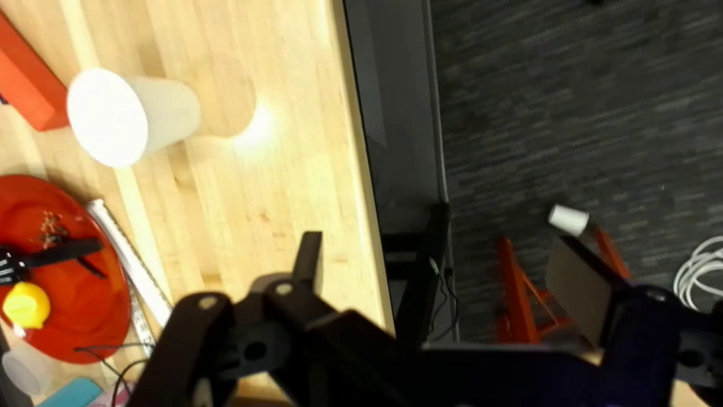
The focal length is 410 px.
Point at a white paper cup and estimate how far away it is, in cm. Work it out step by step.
Location: (134, 113)
Edge pixels: (124, 166), (139, 76)
Apparent span = sqrt((139 - 124)^2 + (166 - 76)^2) = 91 px
Actual span ≈ 7.6 cm
Distance from the camera = focal length * actual span / apparent span = 410 * 7.6 / 91 = 34.2 cm
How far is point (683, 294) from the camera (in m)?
1.321
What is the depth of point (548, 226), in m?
1.358
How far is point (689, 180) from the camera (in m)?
1.223
